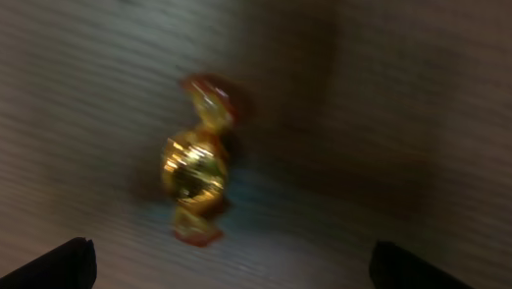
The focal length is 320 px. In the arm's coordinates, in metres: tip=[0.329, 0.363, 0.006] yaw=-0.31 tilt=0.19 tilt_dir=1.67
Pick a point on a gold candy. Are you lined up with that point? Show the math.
Gold candy: at (194, 163)
Going straight down, the gripper lands at: (241, 215)
Gap right in the picture ≈ -0.014 m
Gap up in the picture ≈ 0.022 m
Picture right, in the arm's axes = (cos(yaw), sin(yaw)) = (cos(-0.31), sin(-0.31)) = (0.952, -0.305)
Picture up, in the arm's axes = (-sin(yaw), cos(yaw)) = (0.305, 0.952)
Move = gap right * picture right + gap up * picture up = -0.014 * (0.952, -0.305) + 0.022 * (0.305, 0.952) = (-0.007, 0.025) m
Goal = tip + move = (0.329, 0.363) + (-0.007, 0.025) = (0.322, 0.388) m
Length of the move = sqrt((-0.007)^2 + 0.025^2) = 0.026 m
Lined up (within 0.02 m)? 0.026 >= 0.02, so no
